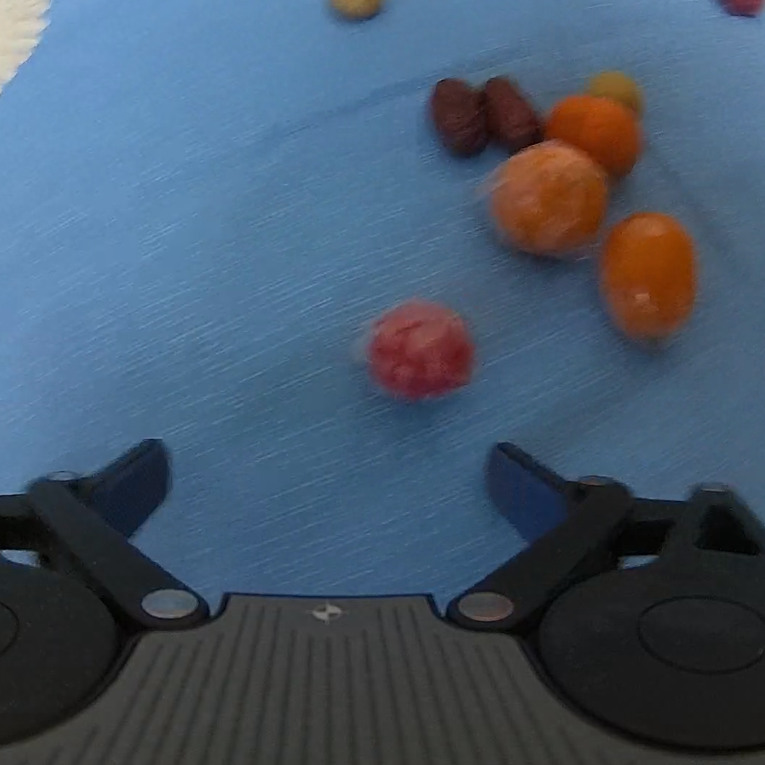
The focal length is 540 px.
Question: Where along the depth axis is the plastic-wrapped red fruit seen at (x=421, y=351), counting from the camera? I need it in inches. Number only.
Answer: 5.9

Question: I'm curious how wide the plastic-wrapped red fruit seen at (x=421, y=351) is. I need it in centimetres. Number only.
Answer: 3.1

